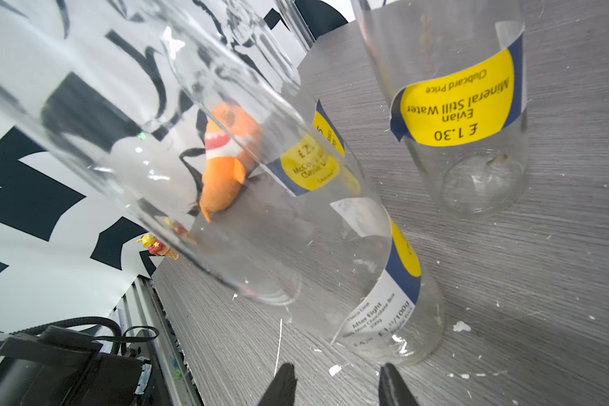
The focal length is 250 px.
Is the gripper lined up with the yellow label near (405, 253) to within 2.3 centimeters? no
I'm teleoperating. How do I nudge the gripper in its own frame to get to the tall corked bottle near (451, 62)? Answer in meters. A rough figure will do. 0.05 right / 0.10 up / 0.06 forward
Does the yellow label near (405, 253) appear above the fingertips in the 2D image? yes
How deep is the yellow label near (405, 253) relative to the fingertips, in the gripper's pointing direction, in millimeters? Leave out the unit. 46
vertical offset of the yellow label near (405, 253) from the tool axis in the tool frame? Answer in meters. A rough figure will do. 0.02 up
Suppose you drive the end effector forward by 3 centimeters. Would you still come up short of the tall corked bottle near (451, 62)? yes
